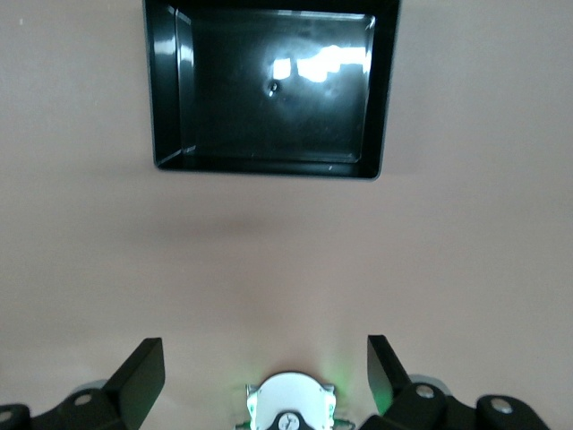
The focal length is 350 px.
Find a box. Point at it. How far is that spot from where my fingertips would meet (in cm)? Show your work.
Where the fingertips would meet: pixel (265, 342), depth: about 16.4 cm
Box: pixel (268, 165), depth: about 56.9 cm
Ahead = object depth - fingertip depth = 56.9 - 16.4 = 40.5 cm
Right of the fingertips: about -2.3 cm
Down from the fingertips: about -14.3 cm
Total distance = sqrt(ahead^2 + right^2 + down^2) = sqrt(40.5^2 + (-2.3)^2 + (-14.3)^2) = 43.0 cm
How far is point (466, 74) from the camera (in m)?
0.535
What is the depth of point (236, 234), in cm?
63.0
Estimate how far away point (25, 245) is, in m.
0.649
